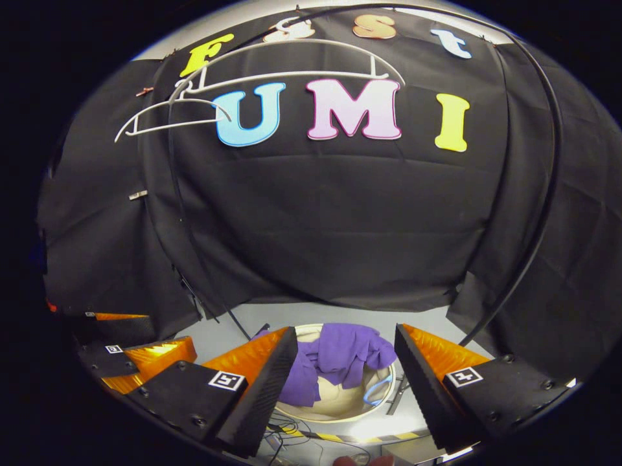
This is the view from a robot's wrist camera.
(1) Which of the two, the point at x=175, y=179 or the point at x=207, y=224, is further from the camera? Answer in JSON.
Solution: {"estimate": "point at x=207, y=224"}
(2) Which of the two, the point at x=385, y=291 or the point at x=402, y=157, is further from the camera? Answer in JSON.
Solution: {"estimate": "point at x=385, y=291"}
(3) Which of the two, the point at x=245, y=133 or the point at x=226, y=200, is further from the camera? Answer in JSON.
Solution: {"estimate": "point at x=226, y=200"}
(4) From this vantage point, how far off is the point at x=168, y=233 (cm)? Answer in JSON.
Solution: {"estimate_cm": 89.4}
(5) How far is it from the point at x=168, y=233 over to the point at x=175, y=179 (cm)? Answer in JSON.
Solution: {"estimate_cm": 50.9}
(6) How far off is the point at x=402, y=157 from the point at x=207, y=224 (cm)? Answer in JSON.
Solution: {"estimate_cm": 93.7}
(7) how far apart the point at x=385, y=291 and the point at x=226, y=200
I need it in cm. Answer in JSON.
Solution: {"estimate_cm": 98.6}
